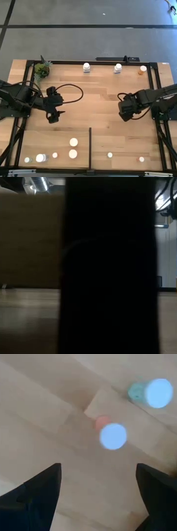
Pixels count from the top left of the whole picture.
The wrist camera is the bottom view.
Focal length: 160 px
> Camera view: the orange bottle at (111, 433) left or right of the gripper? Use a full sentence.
In this image, the orange bottle at (111, 433) sits on the gripper's right.
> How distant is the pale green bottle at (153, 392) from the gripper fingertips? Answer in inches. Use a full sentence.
The pale green bottle at (153, 392) sits 3.2 in from the gripper's fingertips.
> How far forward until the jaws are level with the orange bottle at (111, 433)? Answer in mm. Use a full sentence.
Projected onto the approach axis, the distance from the fingertips to the orange bottle at (111, 433) comes to 49 mm.
